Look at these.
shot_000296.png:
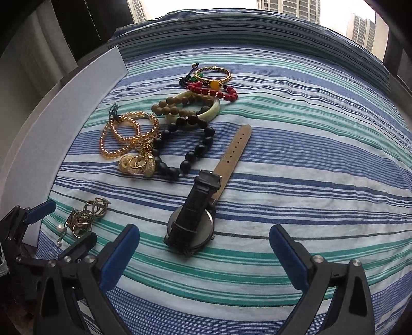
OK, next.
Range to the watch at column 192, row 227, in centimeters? 11.5 centimetres
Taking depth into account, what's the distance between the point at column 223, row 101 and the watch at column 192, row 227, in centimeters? 18.2 centimetres
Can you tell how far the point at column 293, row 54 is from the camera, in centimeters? 30.3 centimetres
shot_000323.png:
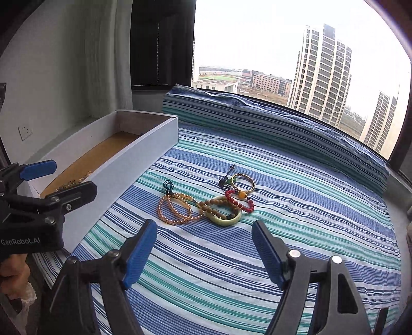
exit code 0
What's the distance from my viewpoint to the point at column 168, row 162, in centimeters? 45.6 centimetres
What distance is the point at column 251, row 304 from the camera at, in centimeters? 18.9 centimetres
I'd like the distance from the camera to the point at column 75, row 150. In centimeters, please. 42.2 centimetres
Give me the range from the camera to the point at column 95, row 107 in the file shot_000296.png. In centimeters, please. 26.6 centimetres
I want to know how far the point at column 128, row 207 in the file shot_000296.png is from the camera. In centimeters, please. 14.9 centimetres
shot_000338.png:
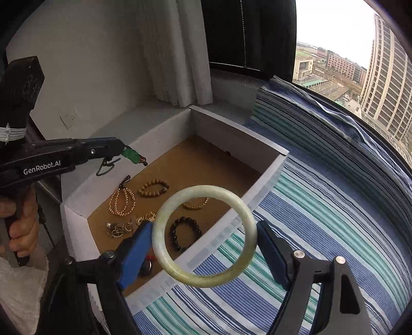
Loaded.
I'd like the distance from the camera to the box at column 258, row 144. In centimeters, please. 33.4 centimetres
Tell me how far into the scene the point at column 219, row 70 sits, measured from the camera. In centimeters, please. 61.8 centimetres
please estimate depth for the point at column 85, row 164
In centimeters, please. 51.8 centimetres
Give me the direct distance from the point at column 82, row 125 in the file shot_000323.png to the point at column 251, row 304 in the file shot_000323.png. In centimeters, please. 109.4 centimetres
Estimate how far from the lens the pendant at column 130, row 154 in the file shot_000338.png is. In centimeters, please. 17.8 centimetres
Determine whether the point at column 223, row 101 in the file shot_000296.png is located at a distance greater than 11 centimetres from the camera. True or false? True
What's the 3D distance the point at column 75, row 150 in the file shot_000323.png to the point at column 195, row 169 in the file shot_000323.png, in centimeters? 44.5 centimetres
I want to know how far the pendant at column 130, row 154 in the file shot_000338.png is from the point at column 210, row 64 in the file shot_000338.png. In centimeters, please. 75.3 centimetres
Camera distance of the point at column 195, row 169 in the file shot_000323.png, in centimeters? 43.6 centimetres
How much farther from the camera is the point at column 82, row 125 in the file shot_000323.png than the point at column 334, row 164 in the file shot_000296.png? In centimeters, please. 56.3 centimetres
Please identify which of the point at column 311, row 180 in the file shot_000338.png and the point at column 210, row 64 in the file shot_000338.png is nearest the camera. The point at column 311, row 180 in the file shot_000338.png
